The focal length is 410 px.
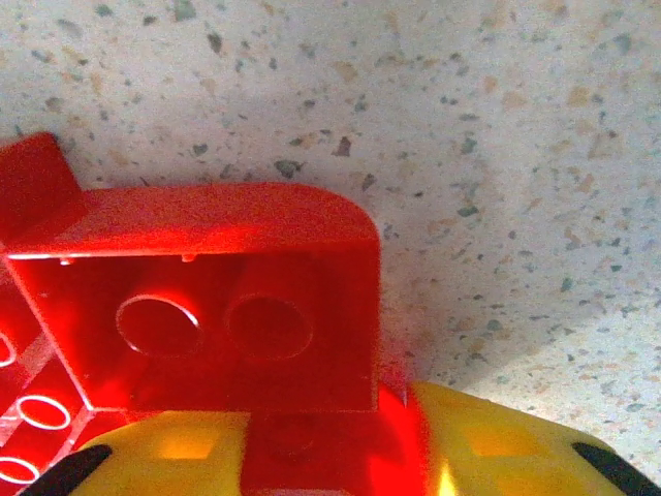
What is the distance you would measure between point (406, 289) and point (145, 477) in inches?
2.10

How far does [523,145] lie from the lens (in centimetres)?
6.4

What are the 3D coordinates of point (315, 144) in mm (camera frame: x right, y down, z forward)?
(-3, -17, 65)

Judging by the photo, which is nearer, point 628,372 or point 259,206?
point 259,206

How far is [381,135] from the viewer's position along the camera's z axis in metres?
0.064

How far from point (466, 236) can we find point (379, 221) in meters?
0.016

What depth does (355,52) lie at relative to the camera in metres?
0.058

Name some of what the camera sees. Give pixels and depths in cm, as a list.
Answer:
- red lego (207, 310): 5.8 cm

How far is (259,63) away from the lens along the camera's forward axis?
5.9 centimetres

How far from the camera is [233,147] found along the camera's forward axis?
0.218 ft

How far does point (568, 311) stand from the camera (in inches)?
3.18

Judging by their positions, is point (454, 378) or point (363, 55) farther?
point (454, 378)

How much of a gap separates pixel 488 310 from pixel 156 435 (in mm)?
66

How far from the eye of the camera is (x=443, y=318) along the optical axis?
0.083m

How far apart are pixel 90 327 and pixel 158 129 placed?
1.28 inches

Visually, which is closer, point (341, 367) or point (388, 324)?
point (341, 367)

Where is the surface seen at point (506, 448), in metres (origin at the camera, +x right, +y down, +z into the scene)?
(0.031, 0.035, 0.071)

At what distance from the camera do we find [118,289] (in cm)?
6.0
